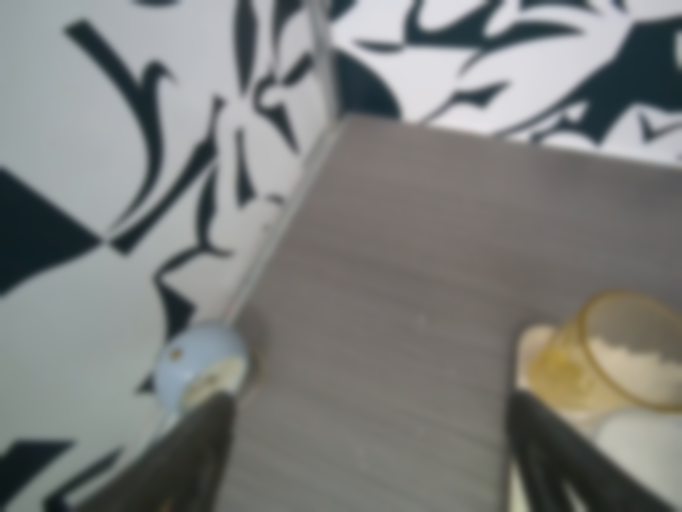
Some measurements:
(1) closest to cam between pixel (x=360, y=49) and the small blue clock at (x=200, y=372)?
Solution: The small blue clock at (x=200, y=372).
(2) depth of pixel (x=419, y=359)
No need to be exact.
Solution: 34 centimetres.
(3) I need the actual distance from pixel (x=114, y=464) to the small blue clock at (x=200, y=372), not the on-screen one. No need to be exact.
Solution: 20 centimetres.
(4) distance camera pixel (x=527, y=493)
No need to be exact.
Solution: 8 centimetres.
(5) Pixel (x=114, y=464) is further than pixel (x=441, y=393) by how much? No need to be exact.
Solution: 5 centimetres.
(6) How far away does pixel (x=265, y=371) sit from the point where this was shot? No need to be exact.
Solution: 36 centimetres.
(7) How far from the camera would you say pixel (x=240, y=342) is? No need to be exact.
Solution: 33 centimetres.
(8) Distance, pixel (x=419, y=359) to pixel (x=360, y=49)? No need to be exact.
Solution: 50 centimetres.
